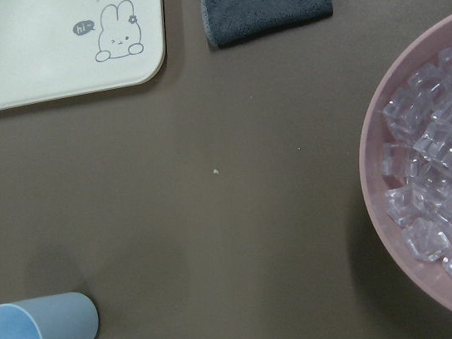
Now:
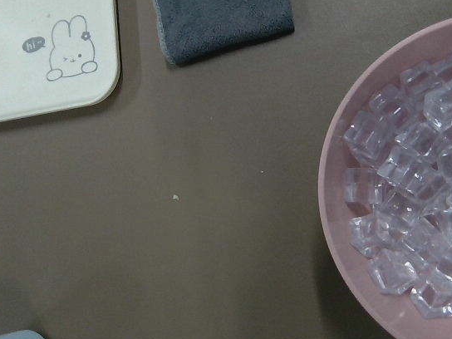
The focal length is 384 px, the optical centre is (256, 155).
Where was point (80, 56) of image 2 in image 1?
[127, 38]
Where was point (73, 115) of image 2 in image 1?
[120, 94]
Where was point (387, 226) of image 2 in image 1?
[422, 197]
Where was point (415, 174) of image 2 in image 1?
[450, 149]
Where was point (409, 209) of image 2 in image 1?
[444, 181]
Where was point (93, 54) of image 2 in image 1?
[139, 36]
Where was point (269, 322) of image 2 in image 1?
[303, 290]
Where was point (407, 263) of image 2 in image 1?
[440, 233]
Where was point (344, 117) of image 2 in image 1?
[384, 93]
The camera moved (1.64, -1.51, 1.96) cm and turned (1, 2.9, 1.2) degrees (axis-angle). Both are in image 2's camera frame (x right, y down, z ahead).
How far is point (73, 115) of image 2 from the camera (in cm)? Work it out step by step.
In image 1: (120, 94)
Lens distortion: small
Corrected for the turn = (120, 94) rotated by (-1, -2.9, -1.2) degrees = (97, 103)
Shift in x = 97 - 73 = 24 px
Pixels from centre = 97 - 256 = -159 px
Depth = (focal length * move right - pixels from centre * move ahead) / shift = (384 * 1.64 - (-159) * 1.96) / 24 = (629.76 - (-311.64)) / 24 = 941.4 / 24 = 39.2 cm
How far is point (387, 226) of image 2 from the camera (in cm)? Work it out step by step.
In image 1: (422, 197)
Lens distortion: small
Corrected for the turn = (422, 197) rotated by (-1, -2.9, -1.2) degrees = (401, 200)
Shift in y = 200 - 226 = -26 px
Pixels from centre = 200 - 155 = 45 px
Depth = (focal length * move down - pixels from centre * move ahead) / shift = (384 * (-1.51) - 45 * 1.96) / (-26) = (-579.84 - 88.2) / (-26) = -668.04 / (-26) = 25.7 cm
